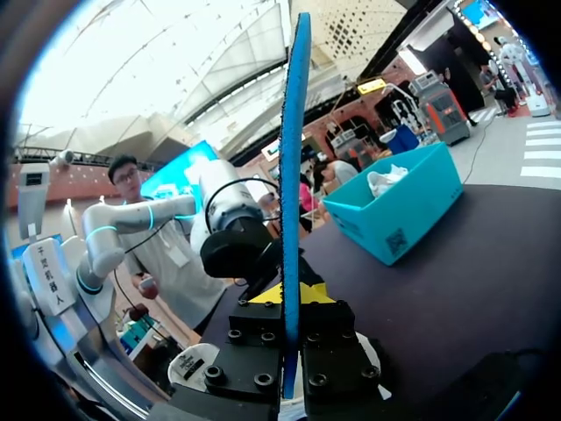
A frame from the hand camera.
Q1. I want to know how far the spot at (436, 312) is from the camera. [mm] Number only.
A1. 170

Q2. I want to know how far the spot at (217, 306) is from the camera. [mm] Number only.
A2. 735

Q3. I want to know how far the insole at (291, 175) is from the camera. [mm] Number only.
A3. 62

